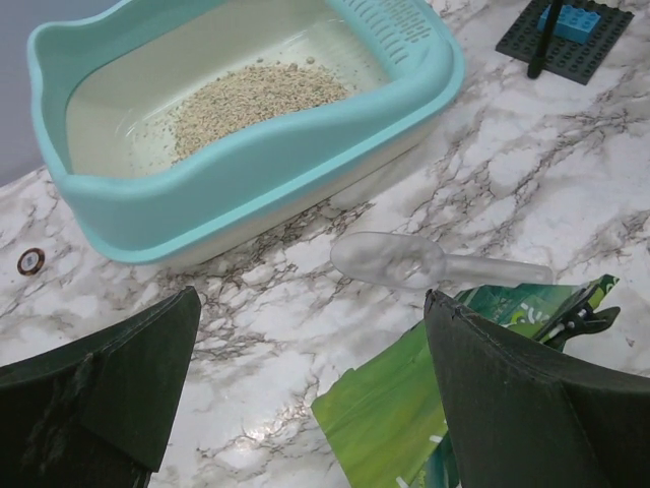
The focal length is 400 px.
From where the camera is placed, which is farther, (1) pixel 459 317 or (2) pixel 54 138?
(2) pixel 54 138

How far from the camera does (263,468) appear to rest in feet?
1.32

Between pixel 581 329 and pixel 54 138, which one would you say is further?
pixel 54 138

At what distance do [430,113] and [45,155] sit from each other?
0.39 metres

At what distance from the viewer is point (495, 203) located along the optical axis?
467 mm

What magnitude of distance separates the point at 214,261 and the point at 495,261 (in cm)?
33.3

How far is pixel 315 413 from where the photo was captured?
0.31 m

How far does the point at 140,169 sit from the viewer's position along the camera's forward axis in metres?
0.57

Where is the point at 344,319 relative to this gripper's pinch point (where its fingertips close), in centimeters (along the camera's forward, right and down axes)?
(29.7, 2.5, 6.0)

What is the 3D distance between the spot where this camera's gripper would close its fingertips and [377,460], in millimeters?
150

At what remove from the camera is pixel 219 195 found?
387mm

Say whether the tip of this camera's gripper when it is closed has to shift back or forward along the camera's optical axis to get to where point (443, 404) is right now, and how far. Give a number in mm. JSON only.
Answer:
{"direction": "back", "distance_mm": 21}

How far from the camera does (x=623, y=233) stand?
16.93 inches

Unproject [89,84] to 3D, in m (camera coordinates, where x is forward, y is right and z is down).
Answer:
(0.523, -0.316, -0.218)

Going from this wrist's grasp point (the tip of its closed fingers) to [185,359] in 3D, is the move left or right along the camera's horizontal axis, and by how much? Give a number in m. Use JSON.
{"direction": "left", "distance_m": 0.042}

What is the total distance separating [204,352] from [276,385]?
0.313ft

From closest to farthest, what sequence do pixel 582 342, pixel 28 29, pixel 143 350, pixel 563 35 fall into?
pixel 143 350 < pixel 582 342 < pixel 28 29 < pixel 563 35

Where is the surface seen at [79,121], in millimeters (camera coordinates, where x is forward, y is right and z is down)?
(504, -317, -163)

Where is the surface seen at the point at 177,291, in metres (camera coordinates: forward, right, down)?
(0.493, -0.187, 0.053)

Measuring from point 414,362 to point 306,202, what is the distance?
0.782ft

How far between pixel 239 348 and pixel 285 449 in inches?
4.70

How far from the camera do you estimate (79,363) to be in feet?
0.26

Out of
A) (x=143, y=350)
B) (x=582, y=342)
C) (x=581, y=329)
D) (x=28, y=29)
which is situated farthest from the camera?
(x=28, y=29)

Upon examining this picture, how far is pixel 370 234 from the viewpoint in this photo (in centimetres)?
47.8

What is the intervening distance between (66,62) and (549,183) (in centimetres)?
59.5

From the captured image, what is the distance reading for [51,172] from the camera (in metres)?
0.37

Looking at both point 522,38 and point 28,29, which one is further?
point 522,38
